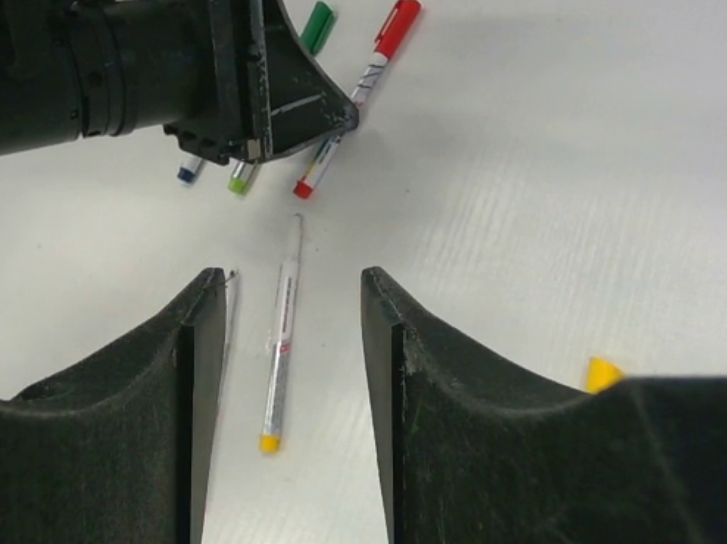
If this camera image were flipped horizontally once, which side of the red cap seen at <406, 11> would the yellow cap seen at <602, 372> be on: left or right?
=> left
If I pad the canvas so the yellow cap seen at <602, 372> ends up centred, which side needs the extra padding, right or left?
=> right
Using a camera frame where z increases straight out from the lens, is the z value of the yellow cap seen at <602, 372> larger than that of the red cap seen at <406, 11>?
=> no
